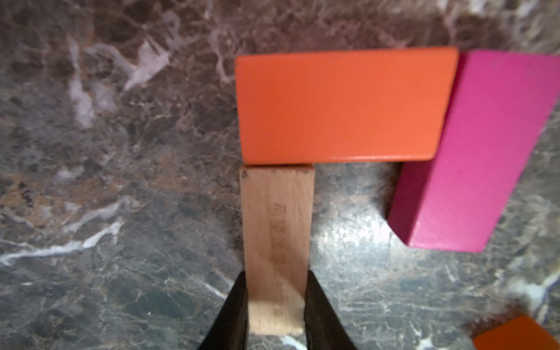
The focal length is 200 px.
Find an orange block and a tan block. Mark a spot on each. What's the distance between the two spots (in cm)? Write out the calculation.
Orange block: at (342, 106), depth ≈ 5.6 cm
Tan block: at (277, 229), depth ≈ 7.0 cm
Gap across the image ≈ 4.1 cm
Depth gap = 7.0 - 5.6 = 1.4 cm
Total distance = √(gap across the image² + depth gap²) = √(4.1² + 1.4²) = 4.3 cm
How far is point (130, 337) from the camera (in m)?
0.114
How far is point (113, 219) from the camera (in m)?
0.088
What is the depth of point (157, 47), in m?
0.066
